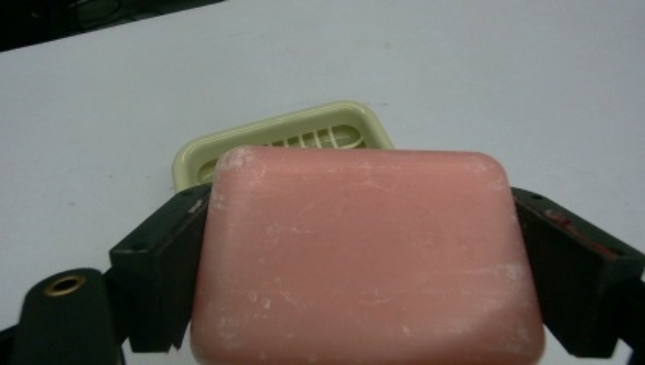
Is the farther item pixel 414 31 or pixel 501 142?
pixel 414 31

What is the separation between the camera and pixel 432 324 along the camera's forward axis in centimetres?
6.5

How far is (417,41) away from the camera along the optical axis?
287mm

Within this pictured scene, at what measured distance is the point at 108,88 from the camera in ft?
0.833

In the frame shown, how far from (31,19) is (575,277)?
163.9cm

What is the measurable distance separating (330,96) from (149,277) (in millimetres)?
212

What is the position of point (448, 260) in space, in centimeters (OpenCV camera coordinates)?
(2.6, 1.7, 7.0)

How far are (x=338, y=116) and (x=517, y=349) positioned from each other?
16.2 centimetres

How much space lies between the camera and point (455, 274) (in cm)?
6.9

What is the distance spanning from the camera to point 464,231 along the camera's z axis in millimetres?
72

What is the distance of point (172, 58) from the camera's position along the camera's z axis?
273 millimetres

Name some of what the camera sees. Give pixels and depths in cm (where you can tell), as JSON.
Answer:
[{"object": "clamped pink soap", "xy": [365, 259], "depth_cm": 6.9}, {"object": "cream dish", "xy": [230, 148]}]

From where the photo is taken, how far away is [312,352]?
0.062m

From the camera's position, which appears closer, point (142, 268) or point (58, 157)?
point (142, 268)

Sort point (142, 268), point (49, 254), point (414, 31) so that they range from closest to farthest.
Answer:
point (142, 268) → point (49, 254) → point (414, 31)

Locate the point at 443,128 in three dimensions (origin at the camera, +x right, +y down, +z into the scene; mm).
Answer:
(87, -39, 237)

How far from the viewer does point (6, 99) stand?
0.812 feet

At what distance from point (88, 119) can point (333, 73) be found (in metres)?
0.186
